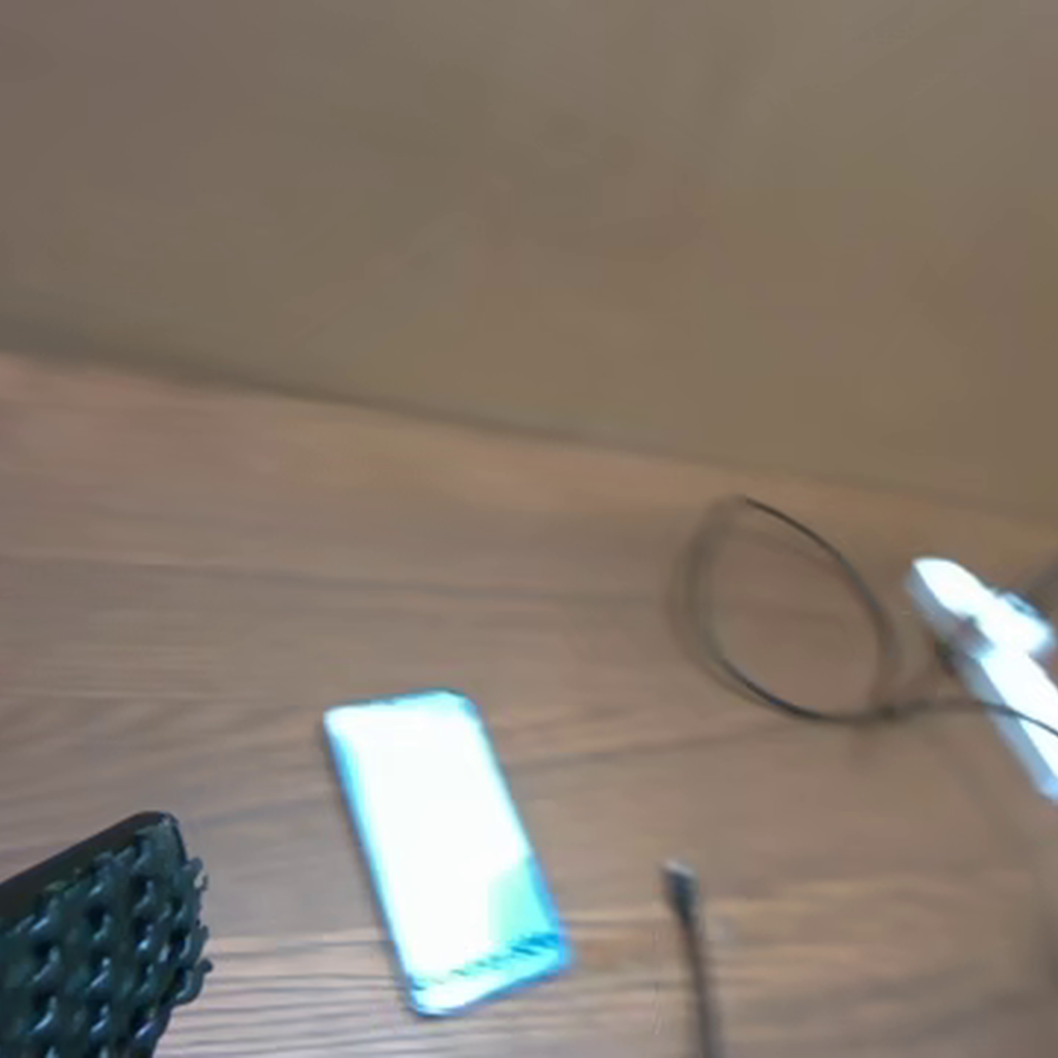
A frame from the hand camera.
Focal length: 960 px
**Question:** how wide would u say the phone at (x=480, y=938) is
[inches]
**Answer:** Approx. 3.0 inches.

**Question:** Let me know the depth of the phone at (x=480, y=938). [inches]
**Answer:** Approx. 17.1 inches.

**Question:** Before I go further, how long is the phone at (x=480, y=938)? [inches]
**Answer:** Approx. 6.2 inches.

